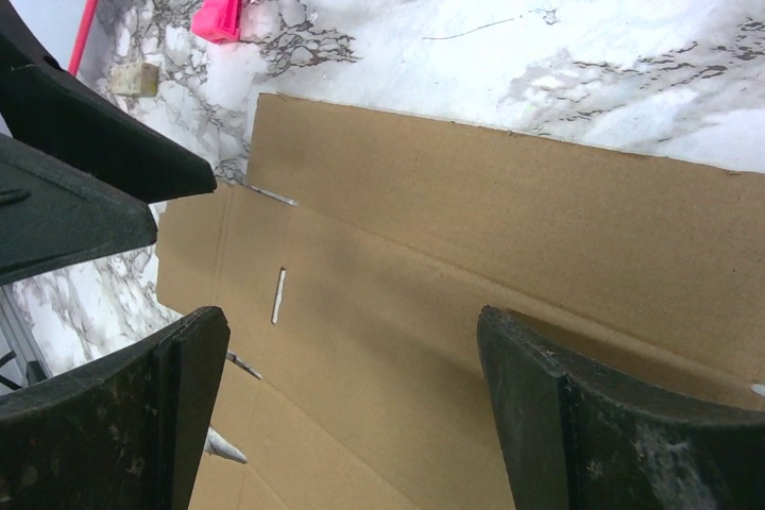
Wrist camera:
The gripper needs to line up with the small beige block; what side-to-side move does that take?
Close to 15.3 centimeters to the left.
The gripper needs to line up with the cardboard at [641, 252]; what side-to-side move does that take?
Close to 7.9 centimeters to the right.
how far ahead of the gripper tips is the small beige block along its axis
Roughly 21.3 centimeters.
